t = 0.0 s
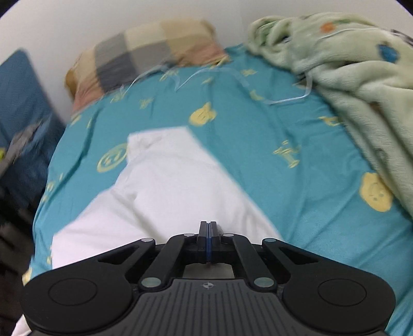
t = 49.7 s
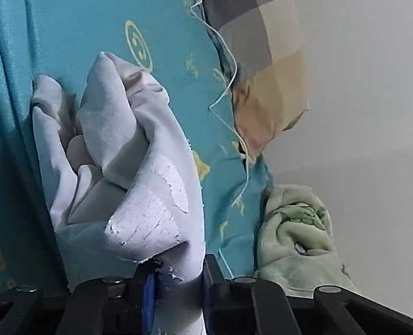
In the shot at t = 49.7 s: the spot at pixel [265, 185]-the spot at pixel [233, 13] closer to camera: spot at pixel [233, 13]
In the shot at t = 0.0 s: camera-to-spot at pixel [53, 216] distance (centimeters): 27.3
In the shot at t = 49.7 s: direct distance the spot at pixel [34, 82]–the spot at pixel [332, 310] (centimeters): 23.9
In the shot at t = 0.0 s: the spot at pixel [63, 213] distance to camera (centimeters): 27.2
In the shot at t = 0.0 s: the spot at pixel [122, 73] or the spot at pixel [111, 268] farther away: spot at pixel [122, 73]
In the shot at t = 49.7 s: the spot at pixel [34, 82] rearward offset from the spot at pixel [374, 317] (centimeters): 16.2
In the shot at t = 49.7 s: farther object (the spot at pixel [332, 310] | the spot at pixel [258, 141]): spot at pixel [258, 141]
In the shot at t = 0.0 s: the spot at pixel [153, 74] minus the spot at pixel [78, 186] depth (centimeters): 34.9
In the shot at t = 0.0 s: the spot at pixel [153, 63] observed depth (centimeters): 67.3
